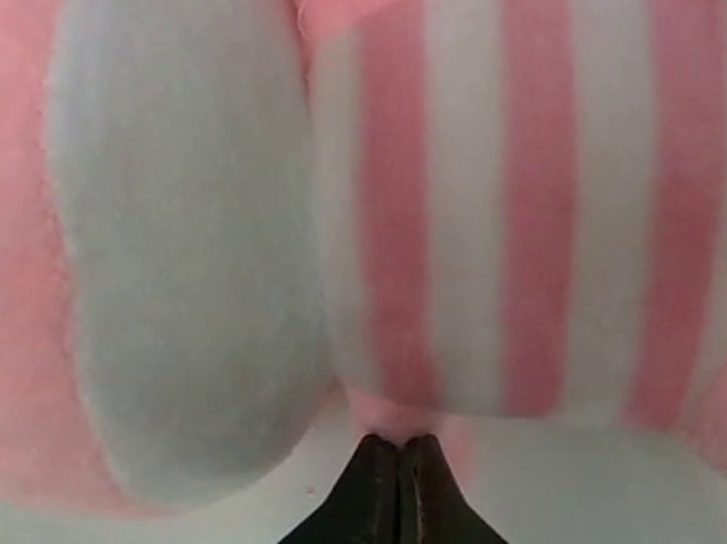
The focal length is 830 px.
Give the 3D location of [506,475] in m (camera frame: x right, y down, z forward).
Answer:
(0.028, 0.039, 0.156)

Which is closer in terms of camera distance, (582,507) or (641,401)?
(641,401)

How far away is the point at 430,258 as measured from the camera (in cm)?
12.1

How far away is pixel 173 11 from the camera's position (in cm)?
10.1

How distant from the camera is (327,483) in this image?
16.6 cm

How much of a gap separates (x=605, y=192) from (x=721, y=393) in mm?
34

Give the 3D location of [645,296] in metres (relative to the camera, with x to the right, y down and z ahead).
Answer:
(0.040, 0.003, 0.115)

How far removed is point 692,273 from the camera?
0.11 m

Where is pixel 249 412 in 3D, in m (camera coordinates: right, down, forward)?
(-0.017, 0.021, 0.120)

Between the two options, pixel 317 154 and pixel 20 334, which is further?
pixel 317 154

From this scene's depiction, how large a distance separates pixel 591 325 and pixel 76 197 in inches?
2.83

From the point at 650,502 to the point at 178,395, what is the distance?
9.1cm

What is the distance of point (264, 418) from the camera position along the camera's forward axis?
123mm

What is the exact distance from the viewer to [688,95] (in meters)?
0.11

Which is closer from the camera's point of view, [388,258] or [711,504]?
[388,258]

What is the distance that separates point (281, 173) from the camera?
11.5 cm

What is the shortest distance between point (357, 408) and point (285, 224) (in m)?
0.04

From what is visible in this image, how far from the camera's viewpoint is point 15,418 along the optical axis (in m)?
0.10

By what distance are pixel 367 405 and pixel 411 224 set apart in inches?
1.40

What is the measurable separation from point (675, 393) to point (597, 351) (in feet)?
0.04

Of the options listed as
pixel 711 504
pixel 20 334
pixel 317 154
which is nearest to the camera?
pixel 20 334

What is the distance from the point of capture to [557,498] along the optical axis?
153 mm

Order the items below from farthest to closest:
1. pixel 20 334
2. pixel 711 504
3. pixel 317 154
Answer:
pixel 711 504 → pixel 317 154 → pixel 20 334
